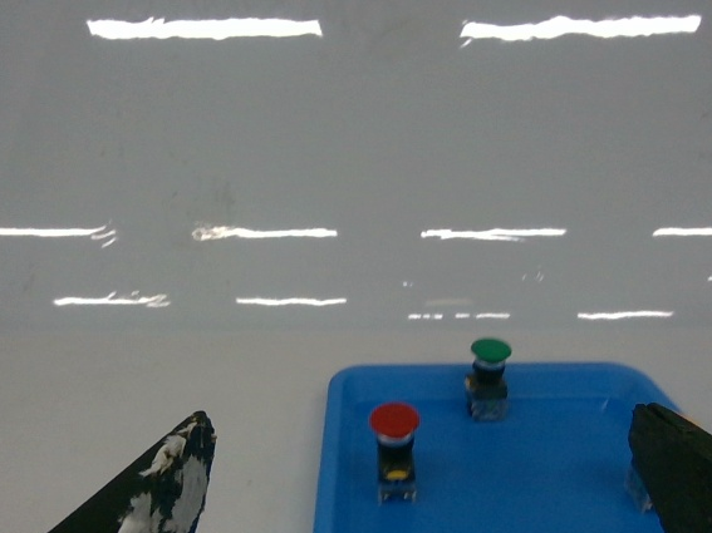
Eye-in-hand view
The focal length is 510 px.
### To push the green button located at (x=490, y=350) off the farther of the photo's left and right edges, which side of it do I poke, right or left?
right

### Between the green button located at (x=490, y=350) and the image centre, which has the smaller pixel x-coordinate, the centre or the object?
the centre

